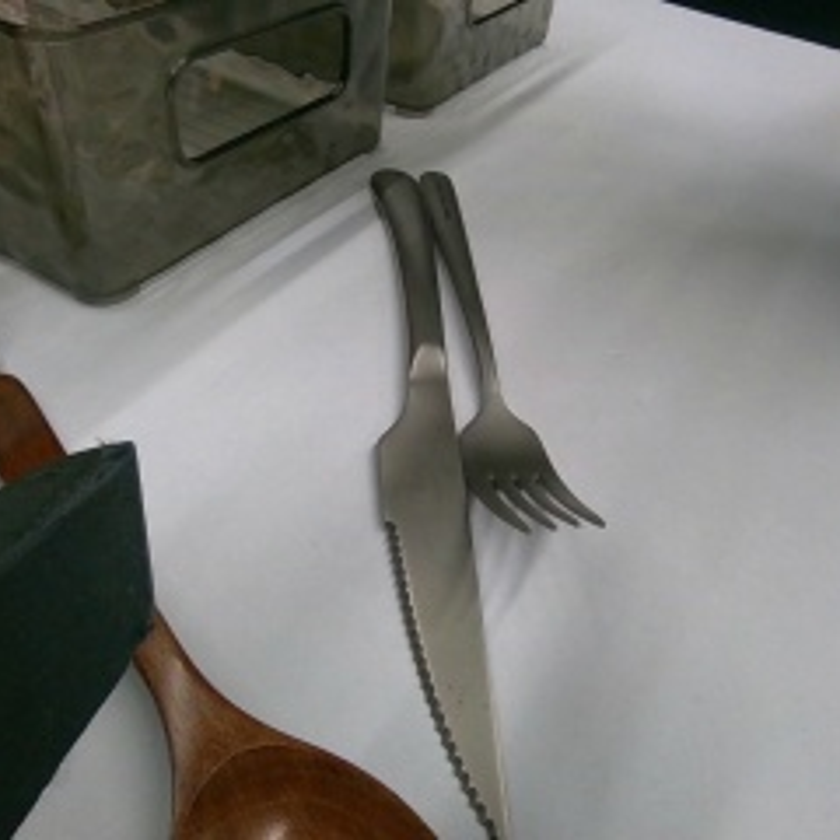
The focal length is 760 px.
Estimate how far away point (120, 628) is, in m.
0.08
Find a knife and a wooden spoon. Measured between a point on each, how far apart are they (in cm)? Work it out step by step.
Knife: at (425, 495), depth ~ 18.5 cm
Wooden spoon: at (264, 789), depth ~ 12.4 cm
Gap across the image ~ 4.9 cm
Depth gap = 18.5 - 12.4 = 6.1 cm
Total distance = sqrt(gap across the image**2 + depth gap**2) = sqrt(4.9**2 + 6.1**2) = 7.8 cm
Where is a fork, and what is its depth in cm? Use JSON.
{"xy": [516, 484], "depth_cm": 19.1}
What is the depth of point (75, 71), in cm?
17.9
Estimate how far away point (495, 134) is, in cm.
33.9
